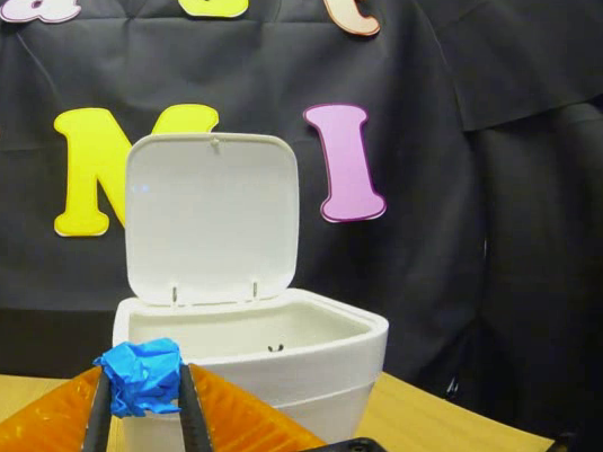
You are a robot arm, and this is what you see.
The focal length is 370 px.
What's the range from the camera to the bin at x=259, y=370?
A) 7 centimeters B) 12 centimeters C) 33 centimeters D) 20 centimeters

D

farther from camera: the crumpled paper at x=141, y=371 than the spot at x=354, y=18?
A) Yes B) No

B

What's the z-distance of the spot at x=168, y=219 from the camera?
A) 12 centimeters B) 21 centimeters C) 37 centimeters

C

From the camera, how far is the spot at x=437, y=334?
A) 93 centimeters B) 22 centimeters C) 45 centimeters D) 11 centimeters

A

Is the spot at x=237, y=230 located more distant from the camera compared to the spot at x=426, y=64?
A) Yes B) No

B

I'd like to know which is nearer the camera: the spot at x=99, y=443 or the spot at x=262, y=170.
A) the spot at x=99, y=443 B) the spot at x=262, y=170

A

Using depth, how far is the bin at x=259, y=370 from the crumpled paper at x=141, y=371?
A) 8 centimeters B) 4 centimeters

A

